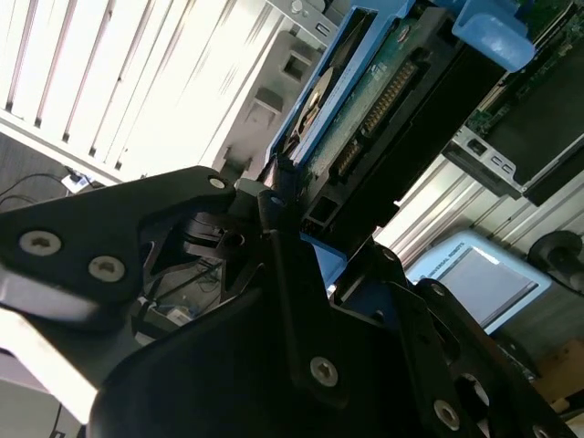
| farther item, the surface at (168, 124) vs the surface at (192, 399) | surface at (168, 124) |
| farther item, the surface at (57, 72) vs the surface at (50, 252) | surface at (57, 72) |
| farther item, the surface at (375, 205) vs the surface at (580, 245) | surface at (580, 245) |
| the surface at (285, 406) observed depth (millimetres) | 62 |
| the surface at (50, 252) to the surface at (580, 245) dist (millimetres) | 745 |
